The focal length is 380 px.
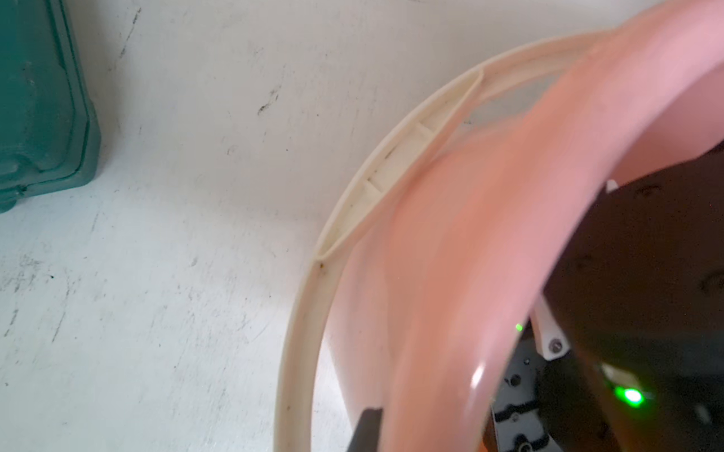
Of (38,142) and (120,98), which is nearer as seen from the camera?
(38,142)

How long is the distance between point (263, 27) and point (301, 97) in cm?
5.6

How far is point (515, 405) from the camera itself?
0.178m

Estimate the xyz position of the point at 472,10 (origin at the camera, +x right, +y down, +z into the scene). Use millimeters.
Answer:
(100, -181, 322)

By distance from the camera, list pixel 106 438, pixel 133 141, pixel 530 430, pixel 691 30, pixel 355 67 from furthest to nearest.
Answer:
pixel 355 67 > pixel 133 141 > pixel 106 438 > pixel 530 430 > pixel 691 30

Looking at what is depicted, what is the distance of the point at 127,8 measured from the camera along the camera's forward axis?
0.893 feet

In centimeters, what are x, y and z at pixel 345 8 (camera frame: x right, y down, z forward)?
(-1.1, -16.4, 30.1)

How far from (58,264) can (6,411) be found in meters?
0.075

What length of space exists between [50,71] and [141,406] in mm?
177

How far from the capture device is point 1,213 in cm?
24.4

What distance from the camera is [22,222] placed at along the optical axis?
245 mm

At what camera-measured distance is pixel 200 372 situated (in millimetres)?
248

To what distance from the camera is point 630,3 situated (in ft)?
1.170

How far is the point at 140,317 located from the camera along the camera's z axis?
0.248m

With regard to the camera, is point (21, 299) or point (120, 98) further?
point (120, 98)

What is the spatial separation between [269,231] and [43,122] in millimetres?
122

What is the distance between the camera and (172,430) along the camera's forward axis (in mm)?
242

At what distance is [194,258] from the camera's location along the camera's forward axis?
257mm

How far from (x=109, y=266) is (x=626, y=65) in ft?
0.906

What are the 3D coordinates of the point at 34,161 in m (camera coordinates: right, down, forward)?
(-0.156, -0.030, 0.205)

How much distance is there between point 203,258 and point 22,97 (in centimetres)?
11.3

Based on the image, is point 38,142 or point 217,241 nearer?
point 38,142

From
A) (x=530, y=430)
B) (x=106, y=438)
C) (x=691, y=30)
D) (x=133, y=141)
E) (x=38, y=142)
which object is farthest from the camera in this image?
(x=133, y=141)
